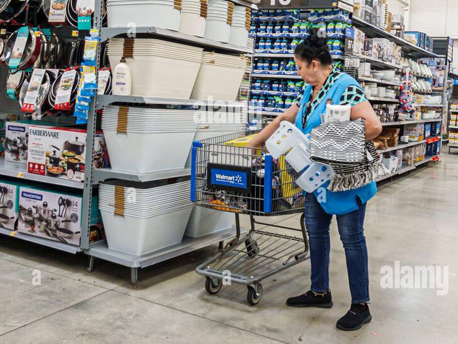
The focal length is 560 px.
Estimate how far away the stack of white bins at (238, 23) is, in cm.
431.2
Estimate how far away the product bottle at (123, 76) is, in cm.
358.8
